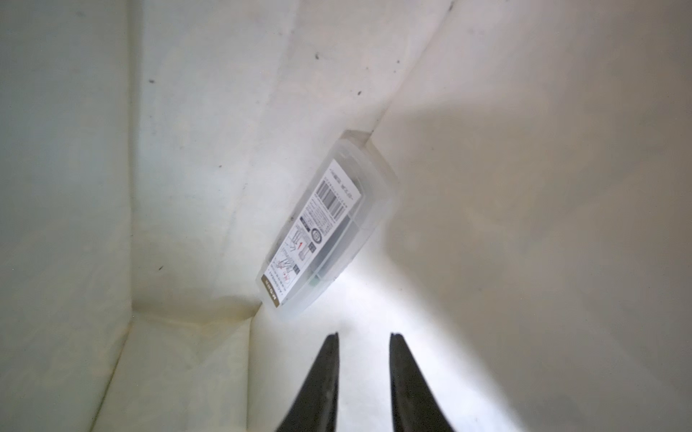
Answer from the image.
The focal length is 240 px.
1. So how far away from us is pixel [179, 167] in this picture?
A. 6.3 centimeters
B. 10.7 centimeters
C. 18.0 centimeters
B. 10.7 centimeters
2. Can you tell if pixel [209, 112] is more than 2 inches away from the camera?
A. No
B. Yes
B. Yes
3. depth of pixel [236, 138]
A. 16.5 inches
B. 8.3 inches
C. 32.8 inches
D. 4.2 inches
D. 4.2 inches
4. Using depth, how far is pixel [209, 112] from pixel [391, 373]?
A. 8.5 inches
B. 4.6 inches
B. 4.6 inches
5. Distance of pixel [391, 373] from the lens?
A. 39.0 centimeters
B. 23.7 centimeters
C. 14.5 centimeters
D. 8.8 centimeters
D. 8.8 centimeters
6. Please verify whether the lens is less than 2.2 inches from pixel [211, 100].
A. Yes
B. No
B. No
